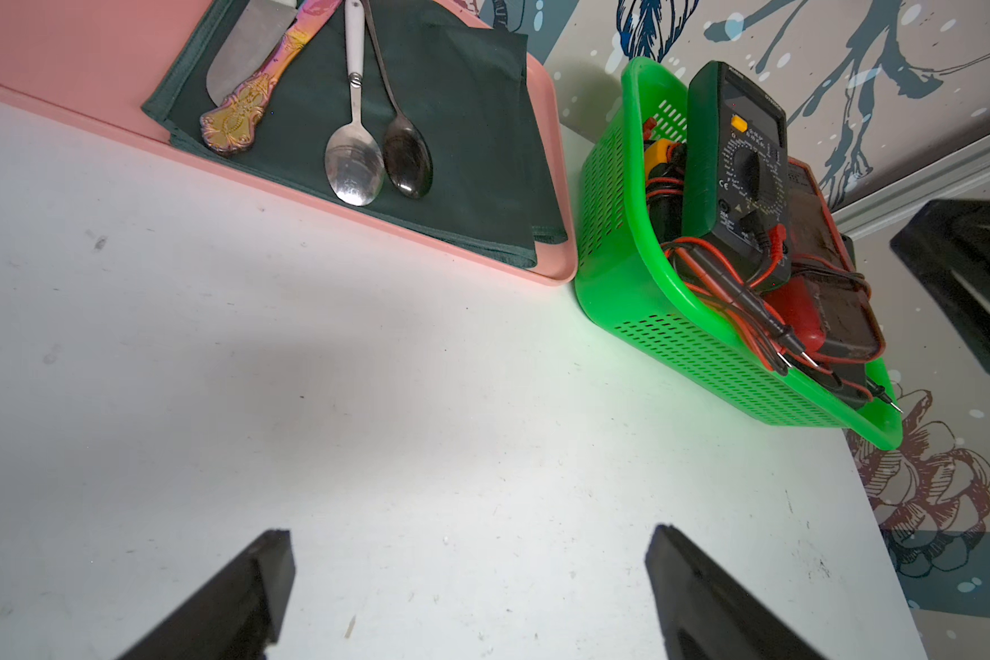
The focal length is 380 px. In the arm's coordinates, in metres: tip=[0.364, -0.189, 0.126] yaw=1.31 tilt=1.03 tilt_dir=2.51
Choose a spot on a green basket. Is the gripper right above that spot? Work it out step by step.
Green basket: at (637, 300)
Where the gripper would land: (352, 536)
Offset right in the image ~ 0.177 m
Offset up in the image ~ 0.144 m
Image right, in the arm's axes = (cos(yaw), sin(yaw)) = (cos(1.31), sin(1.31)) = (0.258, 0.966)
Image up, in the arm's axes = (-sin(yaw), cos(yaw)) = (-0.966, 0.258)
Move = offset right * image right + offset up * image up = 0.177 * (0.258, 0.966) + 0.144 * (-0.966, 0.258) = (-0.093, 0.208) m
Goal = tip + move = (0.364, -0.189) + (-0.093, 0.208) = (0.271, 0.019) m
Length of the move = sqrt((-0.093)**2 + 0.208**2) = 0.228 m
Lined up (within 0.02 m)? 0.228 >= 0.02, so no
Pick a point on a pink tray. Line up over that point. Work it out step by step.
Pink tray: at (68, 59)
Where the gripper would land: (352, 536)
Offset right in the image ~ -0.168 m
Offset up in the image ~ 0.200 m
Image right, in the arm's axes = (cos(yaw), sin(yaw)) = (cos(1.31), sin(1.31)) = (0.258, 0.966)
Image up, in the arm's axes = (-sin(yaw), cos(yaw)) = (-0.966, 0.258)
Move = offset right * image right + offset up * image up = -0.168 * (0.258, 0.966) + 0.200 * (-0.966, 0.258) = (-0.237, -0.111) m
Goal = tip + move = (0.364, -0.189) + (-0.237, -0.111) = (0.127, -0.300) m
Length of the move = sqrt((-0.237)**2 + (-0.111)**2) = 0.262 m
Lined up before the move (within 0.02 m)? 0.262 >= 0.02, so no
